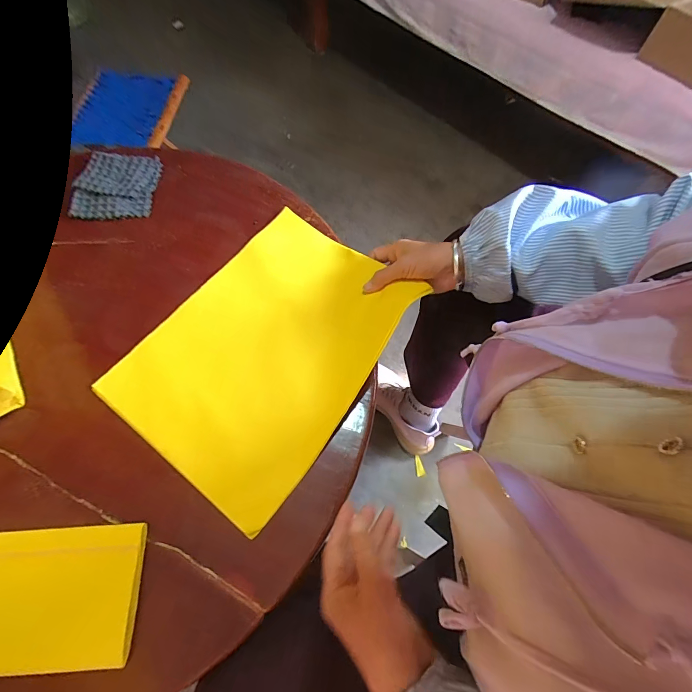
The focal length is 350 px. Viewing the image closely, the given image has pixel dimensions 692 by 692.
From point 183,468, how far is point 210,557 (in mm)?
96

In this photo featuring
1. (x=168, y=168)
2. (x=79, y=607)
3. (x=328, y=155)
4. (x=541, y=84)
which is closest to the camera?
(x=79, y=607)

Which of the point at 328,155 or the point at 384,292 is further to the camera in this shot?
the point at 328,155

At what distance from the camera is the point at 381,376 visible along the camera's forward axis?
910 millimetres

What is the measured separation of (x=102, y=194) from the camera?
0.545 m

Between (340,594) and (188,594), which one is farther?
(188,594)

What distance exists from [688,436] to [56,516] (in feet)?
1.752

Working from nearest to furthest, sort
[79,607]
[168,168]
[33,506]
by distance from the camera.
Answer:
[79,607], [33,506], [168,168]

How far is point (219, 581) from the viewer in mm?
359

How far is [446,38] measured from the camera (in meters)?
1.112

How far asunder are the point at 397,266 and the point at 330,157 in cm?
115.1

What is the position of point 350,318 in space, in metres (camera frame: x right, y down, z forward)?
(0.006, -0.035, 0.456)

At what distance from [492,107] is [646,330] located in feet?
4.181

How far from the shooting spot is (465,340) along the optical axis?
64.3 centimetres

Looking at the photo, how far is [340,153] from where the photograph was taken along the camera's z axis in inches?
53.12

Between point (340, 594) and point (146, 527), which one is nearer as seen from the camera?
point (340, 594)

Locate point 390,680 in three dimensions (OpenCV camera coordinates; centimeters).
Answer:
(3.1, 23.1, 24.5)

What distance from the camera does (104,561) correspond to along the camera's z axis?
13.99 inches

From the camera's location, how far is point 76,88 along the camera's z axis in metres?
1.304

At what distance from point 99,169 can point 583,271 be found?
2.271 feet

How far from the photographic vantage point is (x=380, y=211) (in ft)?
4.278

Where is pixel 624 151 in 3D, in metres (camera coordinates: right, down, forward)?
(0.737, -0.517, 0.940)

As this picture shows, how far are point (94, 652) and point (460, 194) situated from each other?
1.417 m
